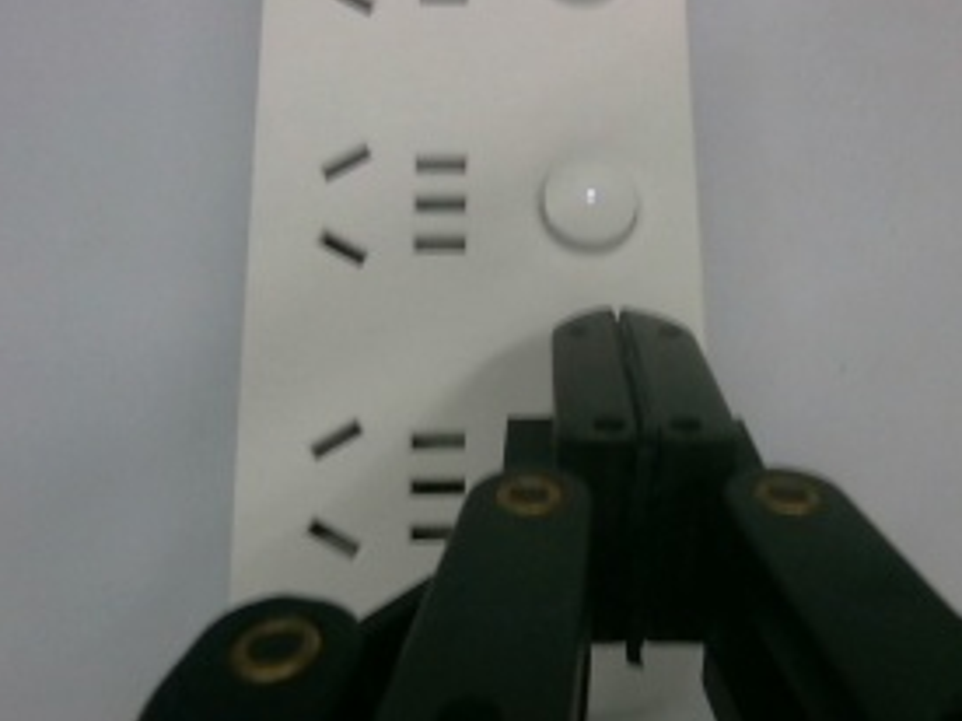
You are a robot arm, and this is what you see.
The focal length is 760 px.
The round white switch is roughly 15 millimeters across.
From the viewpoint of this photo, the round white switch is 116 millimeters away.
